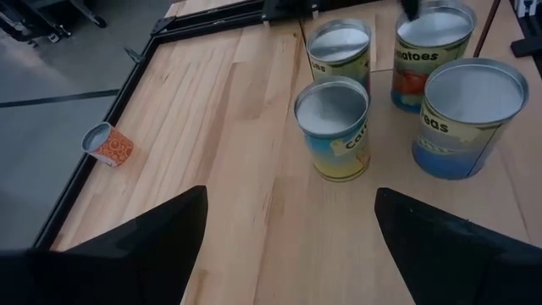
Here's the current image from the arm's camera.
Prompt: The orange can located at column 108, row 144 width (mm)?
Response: The width of the orange can located at column 108, row 144 is 84 millimetres.

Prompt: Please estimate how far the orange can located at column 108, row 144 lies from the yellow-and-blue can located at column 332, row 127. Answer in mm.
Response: The 3D distance between the orange can located at column 108, row 144 and the yellow-and-blue can located at column 332, row 127 comes to 437 millimetres.

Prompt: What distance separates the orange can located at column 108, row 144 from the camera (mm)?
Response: The orange can located at column 108, row 144 has a depth from the camera of 500 millimetres.

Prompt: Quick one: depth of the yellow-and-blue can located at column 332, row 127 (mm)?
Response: From the lens, the yellow-and-blue can located at column 332, row 127 is about 244 millimetres away.

